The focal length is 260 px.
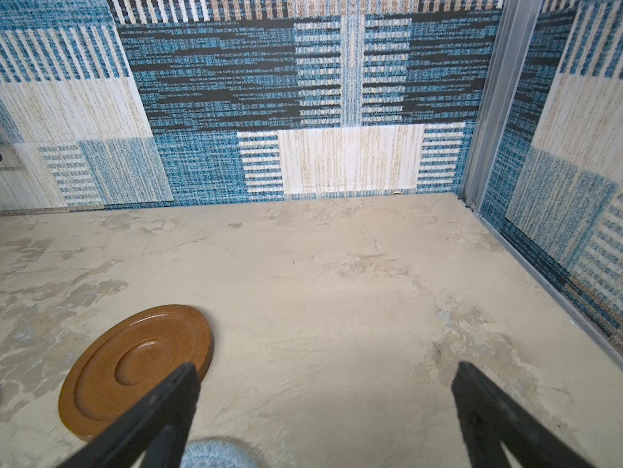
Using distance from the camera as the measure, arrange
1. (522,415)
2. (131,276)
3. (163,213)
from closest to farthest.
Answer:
(522,415), (131,276), (163,213)

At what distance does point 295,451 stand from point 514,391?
0.567 ft

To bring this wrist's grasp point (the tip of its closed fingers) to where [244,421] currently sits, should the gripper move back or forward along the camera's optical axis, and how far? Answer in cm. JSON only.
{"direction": "forward", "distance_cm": 10.0}

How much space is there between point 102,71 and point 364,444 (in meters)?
0.57

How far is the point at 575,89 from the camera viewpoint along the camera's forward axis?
283mm

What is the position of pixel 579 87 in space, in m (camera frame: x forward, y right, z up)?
(0.279, 0.306, 0.156)

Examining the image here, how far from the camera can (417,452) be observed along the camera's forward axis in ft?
0.57

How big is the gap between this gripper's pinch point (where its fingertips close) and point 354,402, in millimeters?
130

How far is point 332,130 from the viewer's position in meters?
0.45

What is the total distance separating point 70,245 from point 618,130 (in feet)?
2.24

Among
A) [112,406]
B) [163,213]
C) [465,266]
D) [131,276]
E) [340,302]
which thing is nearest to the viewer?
[112,406]

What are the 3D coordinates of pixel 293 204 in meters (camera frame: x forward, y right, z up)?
(0.457, -0.029, 0.047)

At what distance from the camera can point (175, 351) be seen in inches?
9.32

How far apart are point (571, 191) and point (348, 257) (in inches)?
10.91

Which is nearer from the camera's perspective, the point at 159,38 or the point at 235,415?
the point at 235,415

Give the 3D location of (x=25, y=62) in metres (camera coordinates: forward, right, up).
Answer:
(0.417, -0.428, 0.240)

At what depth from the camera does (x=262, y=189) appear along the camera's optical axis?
509mm

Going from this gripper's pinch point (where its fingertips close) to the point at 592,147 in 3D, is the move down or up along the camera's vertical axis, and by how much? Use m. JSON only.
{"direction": "up", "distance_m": 0.139}

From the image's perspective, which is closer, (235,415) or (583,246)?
(235,415)

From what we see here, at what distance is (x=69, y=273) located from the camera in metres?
0.35

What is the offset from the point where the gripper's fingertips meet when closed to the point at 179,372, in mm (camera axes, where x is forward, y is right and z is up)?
(-6, -49, 7)

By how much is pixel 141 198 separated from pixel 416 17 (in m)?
0.55

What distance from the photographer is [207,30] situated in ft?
1.28

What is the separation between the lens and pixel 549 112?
1.049ft

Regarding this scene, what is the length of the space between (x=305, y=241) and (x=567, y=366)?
291 mm

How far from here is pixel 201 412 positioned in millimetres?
204

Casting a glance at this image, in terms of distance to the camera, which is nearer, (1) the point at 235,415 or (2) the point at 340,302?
(1) the point at 235,415
